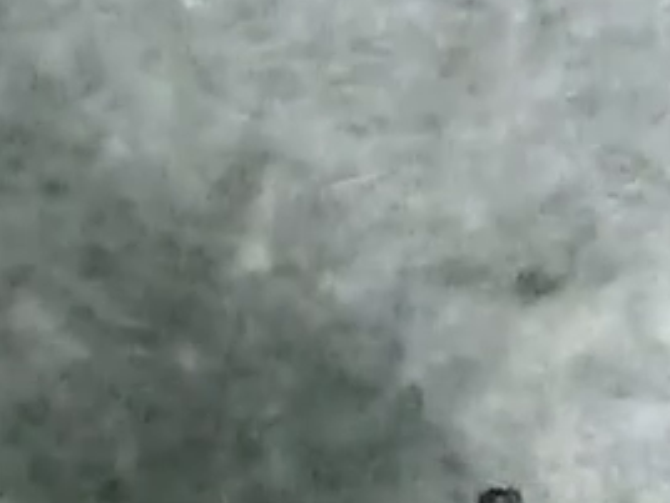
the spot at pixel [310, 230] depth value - 14.4 cm
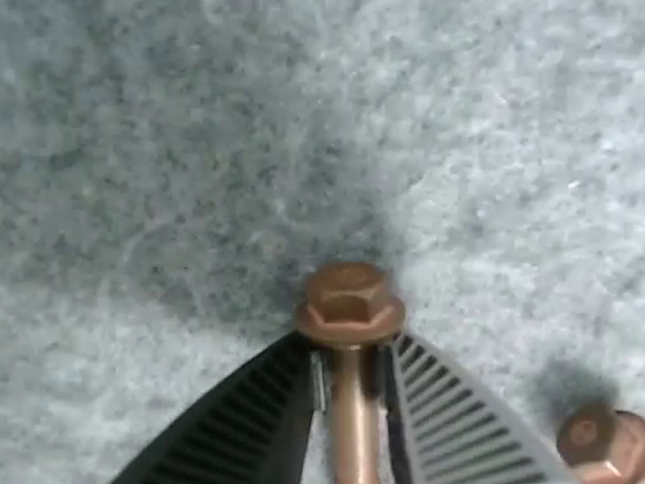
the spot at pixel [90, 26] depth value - 11.0 cm
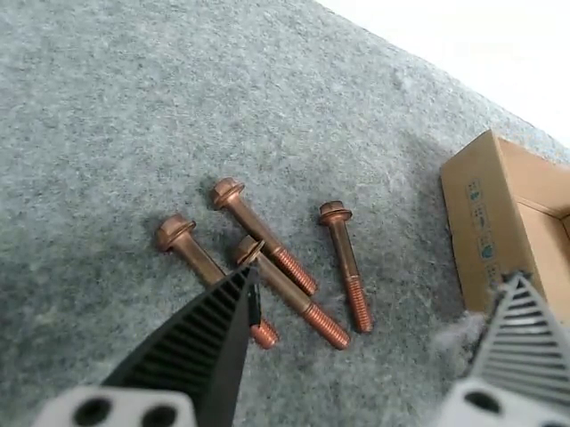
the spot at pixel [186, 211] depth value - 21.6 cm
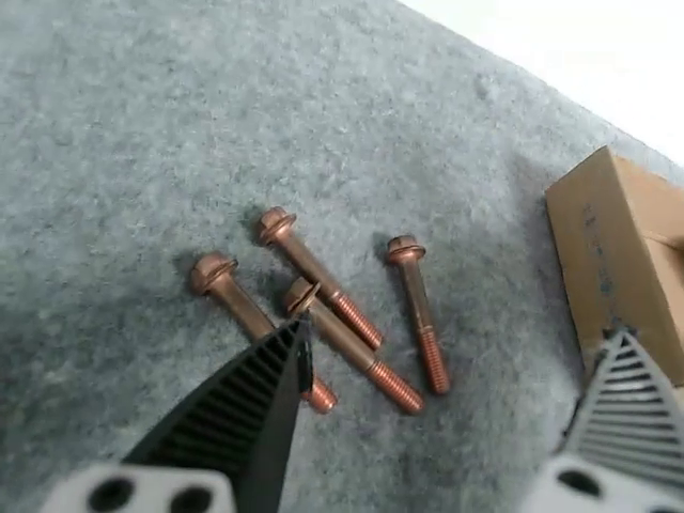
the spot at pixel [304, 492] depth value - 17.6 cm
